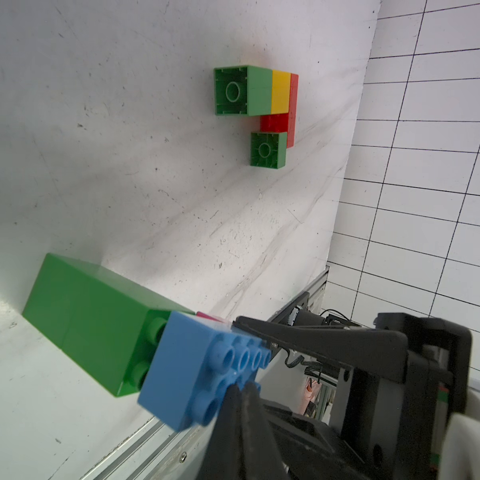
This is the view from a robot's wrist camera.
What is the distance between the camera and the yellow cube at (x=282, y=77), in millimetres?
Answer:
238 millimetres
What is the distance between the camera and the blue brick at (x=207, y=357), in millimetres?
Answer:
90 millimetres
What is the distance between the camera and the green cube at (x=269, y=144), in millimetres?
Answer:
268 millimetres
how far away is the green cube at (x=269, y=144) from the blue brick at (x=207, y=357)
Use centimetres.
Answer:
22.4 centimetres
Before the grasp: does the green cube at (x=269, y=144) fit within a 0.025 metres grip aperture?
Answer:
no
